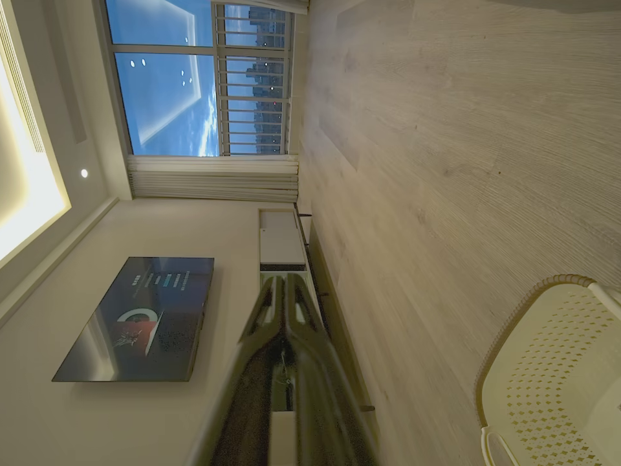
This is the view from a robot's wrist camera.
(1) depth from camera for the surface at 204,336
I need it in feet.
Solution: 6.8
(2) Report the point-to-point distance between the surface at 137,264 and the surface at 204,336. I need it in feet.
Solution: 3.4
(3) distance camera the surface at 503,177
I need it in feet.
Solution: 2.3
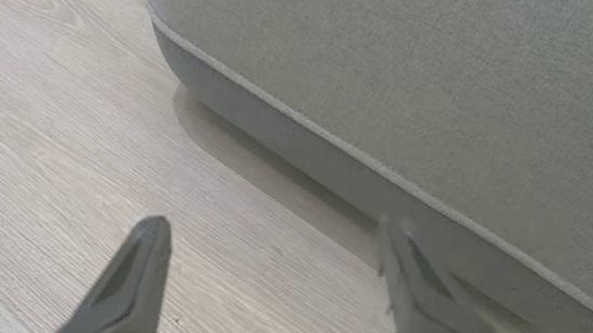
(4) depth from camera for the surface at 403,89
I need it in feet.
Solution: 1.3
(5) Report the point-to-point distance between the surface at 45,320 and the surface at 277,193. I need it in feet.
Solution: 0.8
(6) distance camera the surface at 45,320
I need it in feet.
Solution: 1.3
